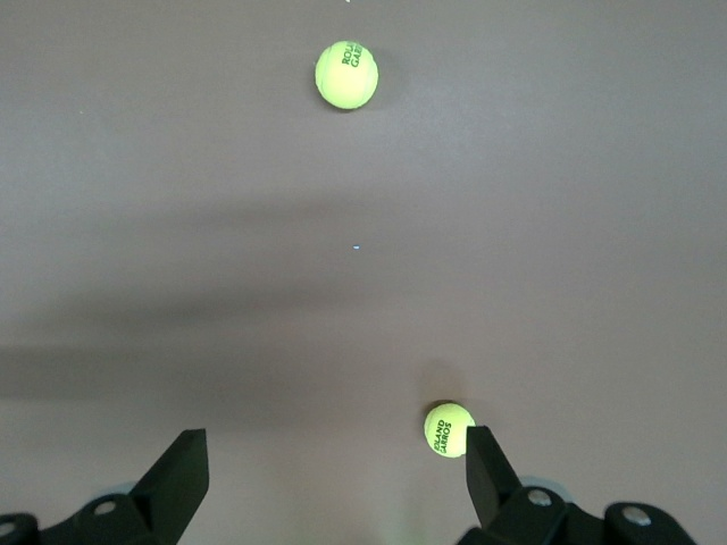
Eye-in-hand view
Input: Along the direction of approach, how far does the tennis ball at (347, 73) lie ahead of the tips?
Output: 324 mm
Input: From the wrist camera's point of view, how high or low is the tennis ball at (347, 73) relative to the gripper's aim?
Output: up by 234 mm
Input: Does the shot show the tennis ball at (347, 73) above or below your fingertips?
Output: above
